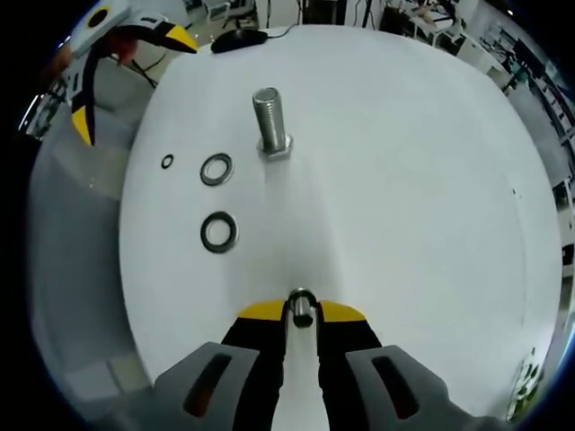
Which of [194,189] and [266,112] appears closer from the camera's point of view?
[266,112]

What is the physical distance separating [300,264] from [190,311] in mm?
108

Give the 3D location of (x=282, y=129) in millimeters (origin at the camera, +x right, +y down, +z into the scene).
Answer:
(-9, -71, 139)

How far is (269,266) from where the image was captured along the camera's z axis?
0.473 feet

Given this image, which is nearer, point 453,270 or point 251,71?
point 453,270

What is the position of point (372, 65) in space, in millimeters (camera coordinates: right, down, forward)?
(123, -243, 209)

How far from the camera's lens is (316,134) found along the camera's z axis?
0.173 metres

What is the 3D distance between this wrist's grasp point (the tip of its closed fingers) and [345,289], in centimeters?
3.8

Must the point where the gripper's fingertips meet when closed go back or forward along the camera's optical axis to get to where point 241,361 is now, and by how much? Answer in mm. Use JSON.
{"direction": "back", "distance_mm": 76}

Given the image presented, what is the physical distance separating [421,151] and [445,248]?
10.7cm

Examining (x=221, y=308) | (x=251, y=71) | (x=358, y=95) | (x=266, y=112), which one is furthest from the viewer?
(x=251, y=71)

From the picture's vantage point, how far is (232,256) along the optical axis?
0.147 meters

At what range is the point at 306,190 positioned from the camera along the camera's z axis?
0.158 metres

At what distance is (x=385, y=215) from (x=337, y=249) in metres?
0.053

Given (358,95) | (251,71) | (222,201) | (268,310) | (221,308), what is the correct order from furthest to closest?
(251,71), (358,95), (222,201), (221,308), (268,310)

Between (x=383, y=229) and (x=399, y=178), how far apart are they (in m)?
0.055

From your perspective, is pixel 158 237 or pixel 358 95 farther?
pixel 358 95

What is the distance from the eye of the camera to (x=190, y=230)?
0.154 meters

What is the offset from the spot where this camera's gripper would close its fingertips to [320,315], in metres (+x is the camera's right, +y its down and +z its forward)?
(0.010, -0.011, -0.034)

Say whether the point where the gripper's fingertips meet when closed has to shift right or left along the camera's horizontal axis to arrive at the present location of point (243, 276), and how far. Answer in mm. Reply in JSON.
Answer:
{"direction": "left", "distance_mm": 44}

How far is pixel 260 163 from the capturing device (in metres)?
0.167

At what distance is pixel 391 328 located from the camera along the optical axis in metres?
0.127

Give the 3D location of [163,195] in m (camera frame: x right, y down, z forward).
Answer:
(-0.138, -0.025, 0.164)

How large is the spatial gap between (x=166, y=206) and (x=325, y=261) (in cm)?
16.1

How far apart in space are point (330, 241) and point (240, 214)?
7.7 cm

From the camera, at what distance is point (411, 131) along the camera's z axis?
0.569 ft

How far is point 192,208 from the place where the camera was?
0.159 metres
